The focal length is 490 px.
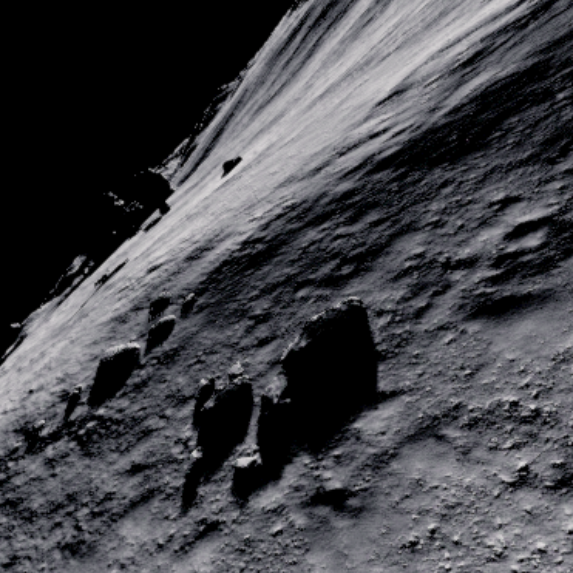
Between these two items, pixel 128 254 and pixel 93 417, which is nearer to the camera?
pixel 93 417

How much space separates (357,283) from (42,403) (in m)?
13.1

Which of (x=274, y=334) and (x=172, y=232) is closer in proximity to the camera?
(x=274, y=334)

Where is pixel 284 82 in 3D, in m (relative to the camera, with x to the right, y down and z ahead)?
(-0.45, -27.75, 74.28)

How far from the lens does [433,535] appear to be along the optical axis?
5.81 metres

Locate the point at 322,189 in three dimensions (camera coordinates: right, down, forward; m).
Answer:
(1.11, -3.03, 16.83)

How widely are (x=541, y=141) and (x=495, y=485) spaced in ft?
26.2

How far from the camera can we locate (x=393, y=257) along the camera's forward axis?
11204 mm

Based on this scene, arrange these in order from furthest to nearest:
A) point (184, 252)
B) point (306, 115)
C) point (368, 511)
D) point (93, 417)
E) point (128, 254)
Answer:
point (128, 254)
point (306, 115)
point (184, 252)
point (93, 417)
point (368, 511)

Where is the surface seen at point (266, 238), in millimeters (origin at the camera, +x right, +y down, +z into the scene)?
(-693, -1443, 16493)

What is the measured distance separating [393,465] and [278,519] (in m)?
2.00

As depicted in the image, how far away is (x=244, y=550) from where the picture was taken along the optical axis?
7.19 m

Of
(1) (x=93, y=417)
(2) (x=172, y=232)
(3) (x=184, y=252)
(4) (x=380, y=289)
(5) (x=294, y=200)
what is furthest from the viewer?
(2) (x=172, y=232)

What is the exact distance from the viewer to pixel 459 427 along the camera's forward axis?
22.5 ft

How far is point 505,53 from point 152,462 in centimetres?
1490

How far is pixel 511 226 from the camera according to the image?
9530 millimetres

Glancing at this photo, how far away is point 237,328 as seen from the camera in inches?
515

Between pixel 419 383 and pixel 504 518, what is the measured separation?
2.69 metres

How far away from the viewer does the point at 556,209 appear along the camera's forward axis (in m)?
9.15

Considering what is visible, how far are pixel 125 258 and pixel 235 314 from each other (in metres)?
31.5

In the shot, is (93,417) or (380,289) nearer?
(380,289)

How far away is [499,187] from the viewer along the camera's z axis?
35.3 ft

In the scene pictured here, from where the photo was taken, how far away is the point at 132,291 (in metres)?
21.6
